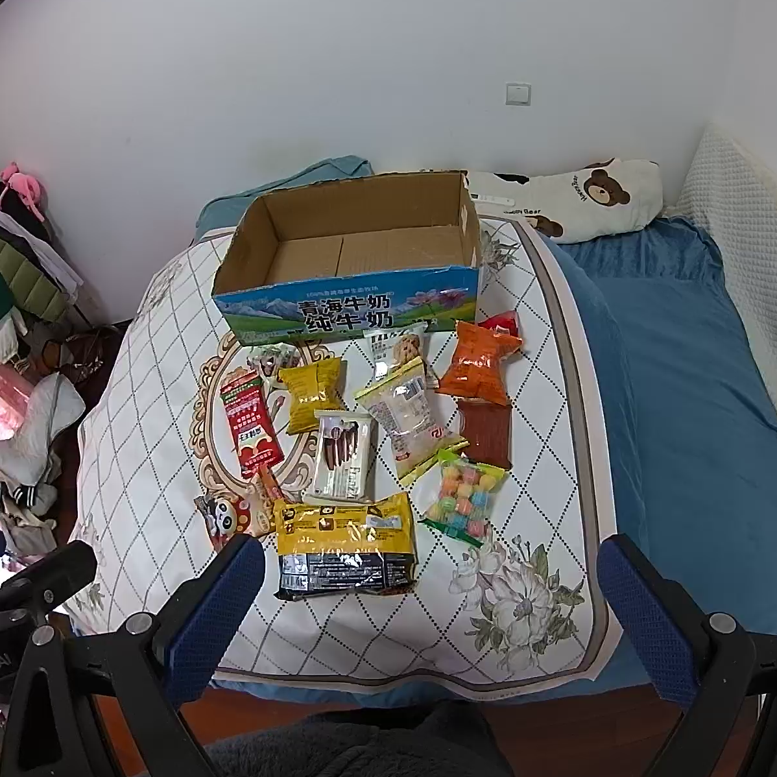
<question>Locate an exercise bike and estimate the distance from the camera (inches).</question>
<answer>Not found.</answer>
<question>Locate the bear pillow with one point.</question>
<answer><589, 196></answer>
<question>Give the pixel coordinates of an orange pack.</question>
<answer><479, 361></answer>
